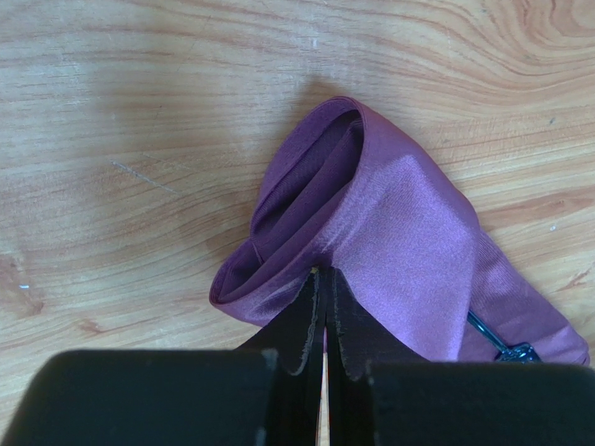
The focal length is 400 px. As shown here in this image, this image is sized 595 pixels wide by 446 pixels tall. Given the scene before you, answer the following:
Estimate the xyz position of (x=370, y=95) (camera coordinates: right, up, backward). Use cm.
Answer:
(2.5, 4.3, -13.6)

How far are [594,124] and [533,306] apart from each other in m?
0.106

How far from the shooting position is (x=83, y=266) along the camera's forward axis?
138 millimetres

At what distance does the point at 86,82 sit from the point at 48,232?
49mm

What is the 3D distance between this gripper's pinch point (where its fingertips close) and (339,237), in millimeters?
19

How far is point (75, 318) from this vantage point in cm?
14.7

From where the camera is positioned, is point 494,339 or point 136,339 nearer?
point 136,339

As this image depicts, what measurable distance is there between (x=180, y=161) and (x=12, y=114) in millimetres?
43

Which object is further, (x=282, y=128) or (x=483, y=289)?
(x=483, y=289)

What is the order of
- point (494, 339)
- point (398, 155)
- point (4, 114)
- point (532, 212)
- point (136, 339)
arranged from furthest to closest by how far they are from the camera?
point (494, 339)
point (532, 212)
point (136, 339)
point (398, 155)
point (4, 114)

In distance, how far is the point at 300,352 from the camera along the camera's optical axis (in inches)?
3.00

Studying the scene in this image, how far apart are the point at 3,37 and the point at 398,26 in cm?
10.7

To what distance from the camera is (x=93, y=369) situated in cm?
3.3

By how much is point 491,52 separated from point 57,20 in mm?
135

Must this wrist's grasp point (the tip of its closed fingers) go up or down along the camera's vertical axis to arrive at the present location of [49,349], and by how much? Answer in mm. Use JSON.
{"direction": "down", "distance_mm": 25}

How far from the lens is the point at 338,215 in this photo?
133 mm

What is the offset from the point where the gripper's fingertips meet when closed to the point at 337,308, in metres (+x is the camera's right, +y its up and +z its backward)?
(0.000, -0.002, 0.045)

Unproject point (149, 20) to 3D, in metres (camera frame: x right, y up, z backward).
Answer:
(-0.038, 0.053, -0.108)

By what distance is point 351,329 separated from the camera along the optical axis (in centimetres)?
8.9

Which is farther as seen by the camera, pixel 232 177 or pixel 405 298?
pixel 405 298

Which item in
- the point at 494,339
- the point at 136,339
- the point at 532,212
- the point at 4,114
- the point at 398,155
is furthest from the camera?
the point at 494,339

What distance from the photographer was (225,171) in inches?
5.32

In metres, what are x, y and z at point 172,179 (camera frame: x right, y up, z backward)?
(-0.040, 0.014, -0.132)

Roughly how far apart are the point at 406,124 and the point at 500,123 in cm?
4.4

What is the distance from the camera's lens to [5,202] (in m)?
0.121

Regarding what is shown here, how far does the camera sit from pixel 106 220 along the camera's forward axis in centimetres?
13.2

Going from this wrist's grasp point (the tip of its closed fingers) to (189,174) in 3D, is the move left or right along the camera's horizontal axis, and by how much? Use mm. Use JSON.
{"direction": "left", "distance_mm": 45}
